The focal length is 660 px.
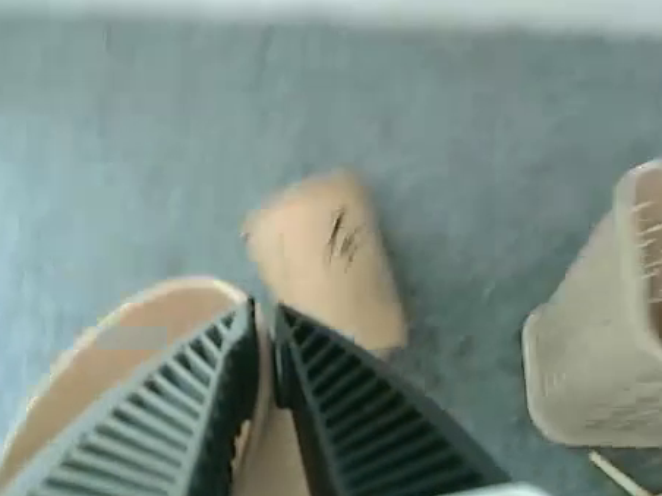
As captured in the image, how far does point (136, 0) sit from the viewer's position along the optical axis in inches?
18.77

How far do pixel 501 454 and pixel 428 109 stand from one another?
207 mm

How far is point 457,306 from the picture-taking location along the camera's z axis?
36.4 cm

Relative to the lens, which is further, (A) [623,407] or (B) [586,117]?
(B) [586,117]

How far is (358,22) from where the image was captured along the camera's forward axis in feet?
1.459

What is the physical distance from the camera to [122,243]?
0.402 meters

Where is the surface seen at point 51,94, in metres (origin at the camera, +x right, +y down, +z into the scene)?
(-0.190, -0.105, 0.445)

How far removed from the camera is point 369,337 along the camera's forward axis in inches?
12.49

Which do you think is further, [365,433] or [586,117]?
[586,117]

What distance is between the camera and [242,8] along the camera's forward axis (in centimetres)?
47.0

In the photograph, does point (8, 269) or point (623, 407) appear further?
point (8, 269)

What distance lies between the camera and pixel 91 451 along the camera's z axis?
9.0 cm

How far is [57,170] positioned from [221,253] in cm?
12.9

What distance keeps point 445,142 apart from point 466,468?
0.333 metres

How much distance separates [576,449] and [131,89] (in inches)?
13.58

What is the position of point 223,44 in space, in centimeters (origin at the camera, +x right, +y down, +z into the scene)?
(-7.4, -14.0, 44.9)

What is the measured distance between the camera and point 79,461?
8.7 cm
